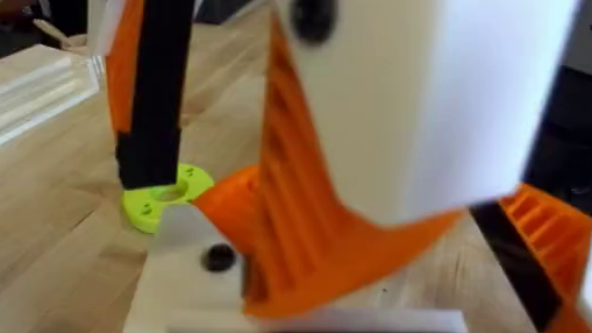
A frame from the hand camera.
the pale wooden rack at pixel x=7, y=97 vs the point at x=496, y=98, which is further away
pale wooden rack at pixel x=7, y=97
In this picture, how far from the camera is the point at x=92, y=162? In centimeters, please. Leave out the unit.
46.8
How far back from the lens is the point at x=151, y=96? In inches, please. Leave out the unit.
5.0
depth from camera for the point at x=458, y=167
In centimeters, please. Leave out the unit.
6.4
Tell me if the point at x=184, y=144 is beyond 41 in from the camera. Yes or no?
No
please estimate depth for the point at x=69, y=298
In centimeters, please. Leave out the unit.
32.9
